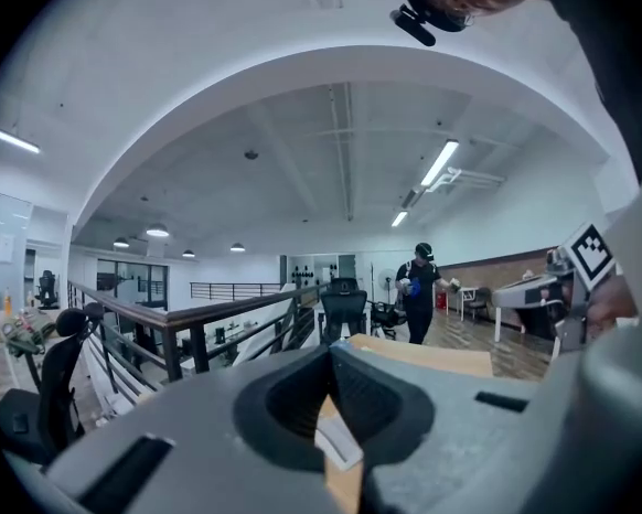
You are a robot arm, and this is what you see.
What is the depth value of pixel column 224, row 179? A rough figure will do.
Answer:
11 feet.
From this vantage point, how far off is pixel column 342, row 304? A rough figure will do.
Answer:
6 feet.
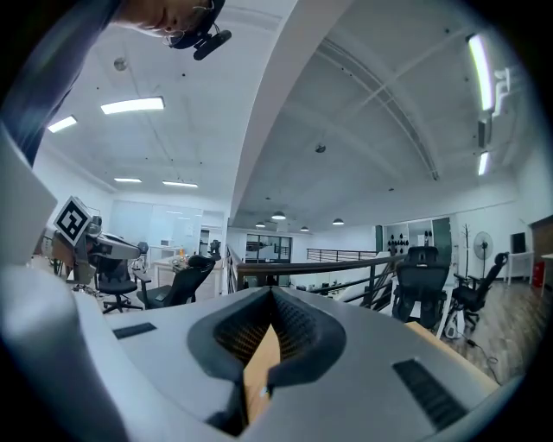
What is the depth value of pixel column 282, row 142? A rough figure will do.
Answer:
9 feet.
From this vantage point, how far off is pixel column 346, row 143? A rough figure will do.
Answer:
8 feet.
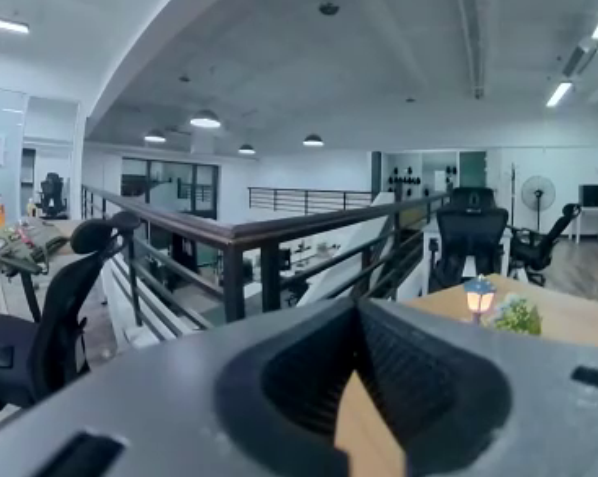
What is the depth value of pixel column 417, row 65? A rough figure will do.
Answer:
11 feet.
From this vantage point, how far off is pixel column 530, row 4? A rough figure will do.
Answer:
4 feet.
